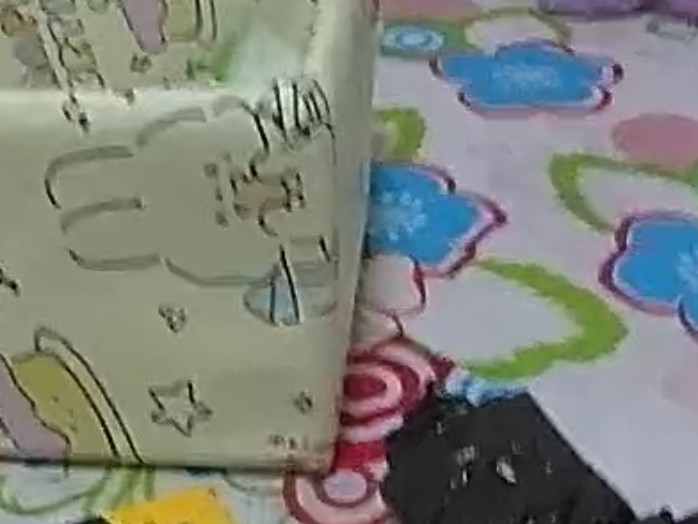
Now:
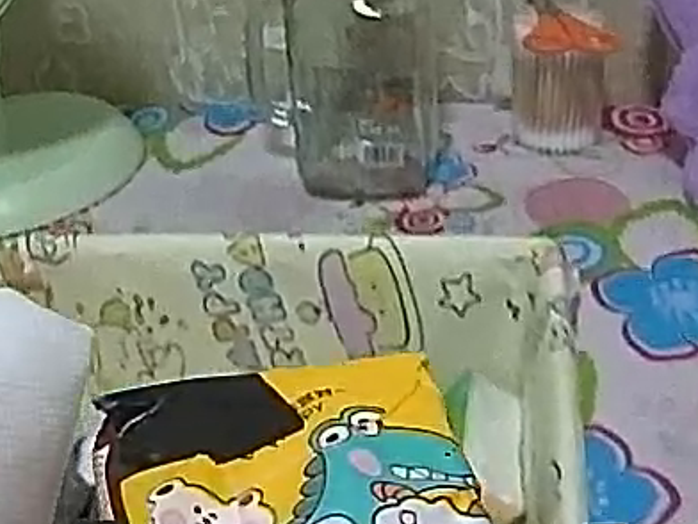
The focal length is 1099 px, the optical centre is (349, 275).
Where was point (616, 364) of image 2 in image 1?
[449, 119]
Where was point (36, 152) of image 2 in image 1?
out of view
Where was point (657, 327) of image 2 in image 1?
[496, 93]
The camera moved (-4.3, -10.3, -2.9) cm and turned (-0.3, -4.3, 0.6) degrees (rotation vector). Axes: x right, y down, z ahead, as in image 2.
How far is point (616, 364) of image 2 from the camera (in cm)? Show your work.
Match in image 1: (449, 119)
Lens distortion: small
Without the rotation = (449, 119) rotated by (0.3, 4.3, -0.6) degrees = (531, 110)
Parallax in y = 110 - 364 = -254 px
Pixels from centre = 110 - 275 = -165 px
Depth = (focal length * move down - pixels from centre * move ahead) / parallax = (1099 * (-10.3) - (-165) * (-2.9)) / (-254) = (-11319.7 - 478.5) / (-254) = -11798.2 / (-254) = 46.4 cm
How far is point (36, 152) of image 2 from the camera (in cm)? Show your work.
Match in image 1: out of view, so can't triangulate
Estimated depth ≈ 63.5 cm
